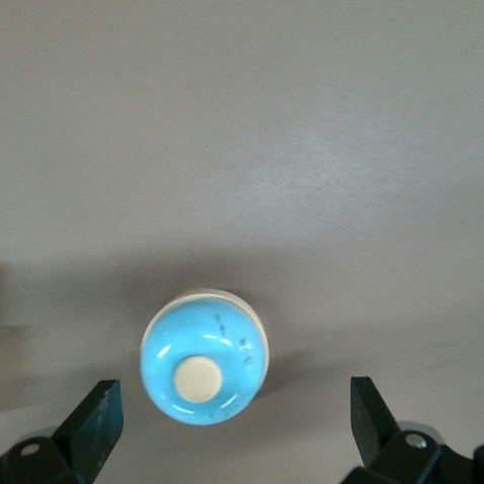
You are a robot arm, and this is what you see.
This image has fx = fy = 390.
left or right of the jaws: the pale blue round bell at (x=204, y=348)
For the pale blue round bell at (x=204, y=348), it's left.

